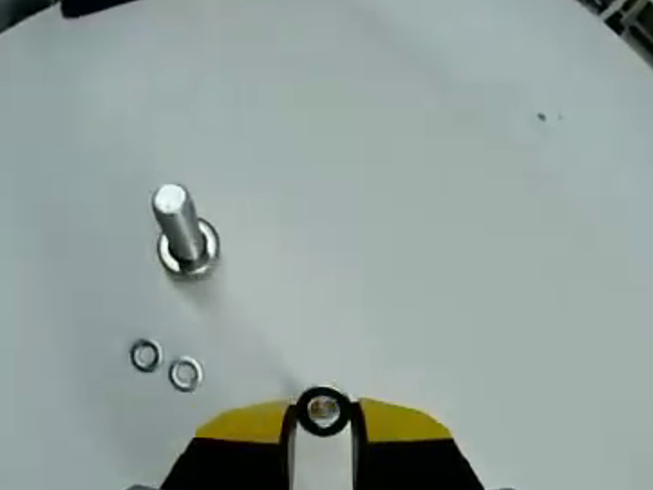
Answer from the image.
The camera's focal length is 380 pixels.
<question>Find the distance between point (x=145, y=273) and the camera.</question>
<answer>Approximately 209 mm.</answer>
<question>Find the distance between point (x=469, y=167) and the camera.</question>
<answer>Approximately 287 mm.</answer>
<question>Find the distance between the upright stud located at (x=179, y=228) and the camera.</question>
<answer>Approximately 172 mm.</answer>
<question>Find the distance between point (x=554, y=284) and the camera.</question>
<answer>Approximately 252 mm.</answer>
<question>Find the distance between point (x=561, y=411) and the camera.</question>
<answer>Approximately 209 mm.</answer>
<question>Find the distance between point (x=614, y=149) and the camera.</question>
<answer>Approximately 352 mm.</answer>
